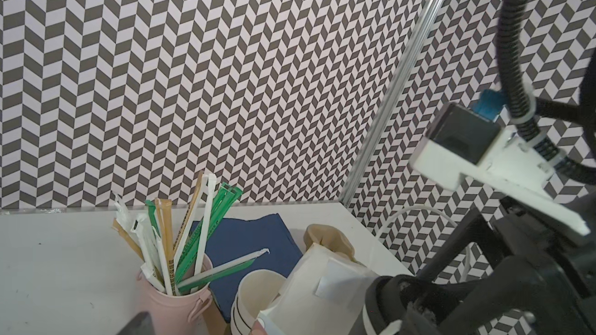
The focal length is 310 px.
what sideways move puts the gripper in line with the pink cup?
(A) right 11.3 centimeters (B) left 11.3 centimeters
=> B
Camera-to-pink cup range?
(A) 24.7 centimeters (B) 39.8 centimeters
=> B
